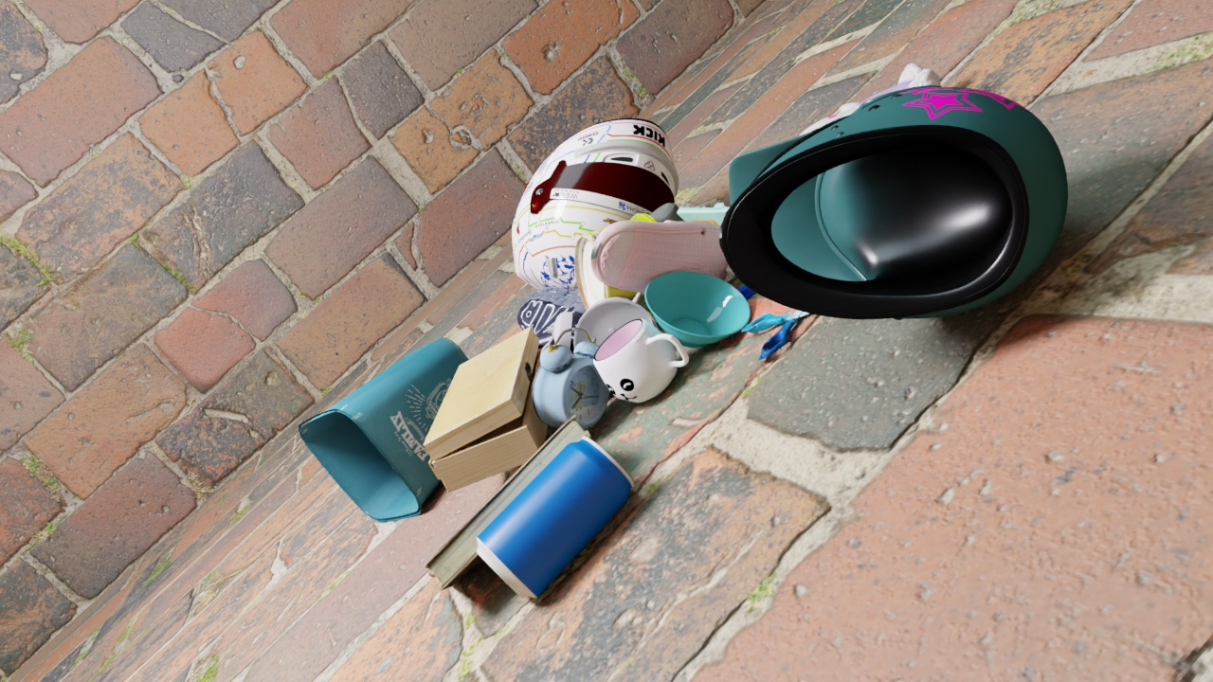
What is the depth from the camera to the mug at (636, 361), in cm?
98.0
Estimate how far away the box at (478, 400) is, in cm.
110.3
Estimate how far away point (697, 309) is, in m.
0.975
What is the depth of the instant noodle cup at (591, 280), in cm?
115.3
